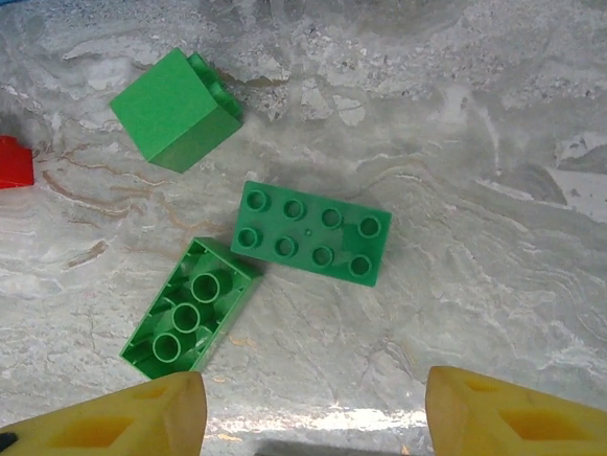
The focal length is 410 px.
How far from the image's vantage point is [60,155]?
213mm

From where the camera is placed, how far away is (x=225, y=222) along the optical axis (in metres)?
0.197

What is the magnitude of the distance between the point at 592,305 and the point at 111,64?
25.2 centimetres

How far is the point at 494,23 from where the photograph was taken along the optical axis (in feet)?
0.582

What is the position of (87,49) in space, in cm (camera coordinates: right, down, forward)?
(-11.1, -9.1, 21.1)

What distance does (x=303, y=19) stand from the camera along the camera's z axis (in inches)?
7.57

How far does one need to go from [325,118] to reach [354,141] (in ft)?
0.057

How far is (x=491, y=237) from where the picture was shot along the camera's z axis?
17.6 centimetres

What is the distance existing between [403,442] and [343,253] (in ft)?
0.301

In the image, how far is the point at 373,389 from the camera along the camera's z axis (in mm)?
183

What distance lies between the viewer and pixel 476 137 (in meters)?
0.178

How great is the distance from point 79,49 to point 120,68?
0.026 m

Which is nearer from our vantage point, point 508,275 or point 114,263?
point 508,275

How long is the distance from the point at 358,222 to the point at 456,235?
47 mm

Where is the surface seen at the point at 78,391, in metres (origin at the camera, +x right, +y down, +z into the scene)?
(-0.115, 0.084, 0.208)

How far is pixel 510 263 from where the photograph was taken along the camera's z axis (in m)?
0.174

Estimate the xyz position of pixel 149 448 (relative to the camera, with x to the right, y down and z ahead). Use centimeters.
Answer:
(-2.5, 3.5, 6.5)

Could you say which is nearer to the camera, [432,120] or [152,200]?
[432,120]

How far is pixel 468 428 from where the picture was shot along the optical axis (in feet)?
0.229

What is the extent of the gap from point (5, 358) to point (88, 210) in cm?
9.1
